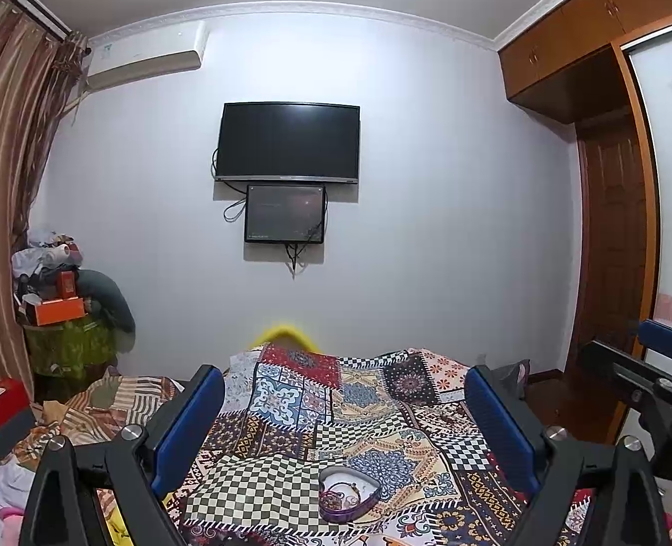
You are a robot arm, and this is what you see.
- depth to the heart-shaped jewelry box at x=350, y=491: 0.39 m.
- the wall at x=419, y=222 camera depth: 1.65 m.
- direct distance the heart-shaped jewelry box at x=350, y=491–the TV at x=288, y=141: 1.49 m.
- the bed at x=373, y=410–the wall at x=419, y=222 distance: 1.17 m.
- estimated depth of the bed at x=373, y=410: 0.74 m.
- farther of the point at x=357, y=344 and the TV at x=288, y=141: The point at x=357, y=344.
